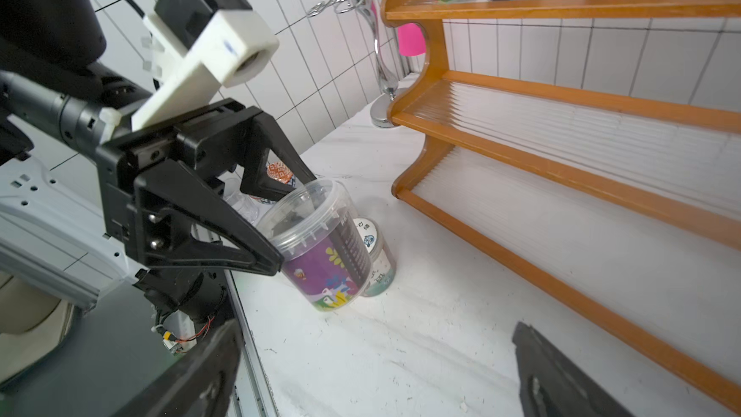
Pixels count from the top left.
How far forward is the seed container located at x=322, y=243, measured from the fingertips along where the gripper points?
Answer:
61 mm
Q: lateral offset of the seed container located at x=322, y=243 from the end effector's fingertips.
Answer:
29 mm left
